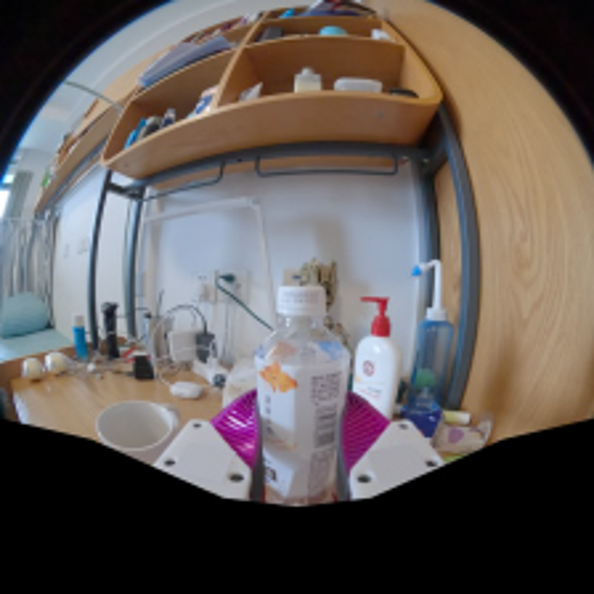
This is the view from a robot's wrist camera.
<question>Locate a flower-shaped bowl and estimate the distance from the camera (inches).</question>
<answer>Not in view</answer>
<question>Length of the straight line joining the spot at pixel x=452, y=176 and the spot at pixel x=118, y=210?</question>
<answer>About 40.0in</answer>
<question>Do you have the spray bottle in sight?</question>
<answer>Yes</answer>
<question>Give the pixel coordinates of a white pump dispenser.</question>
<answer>x=377, y=361</answer>
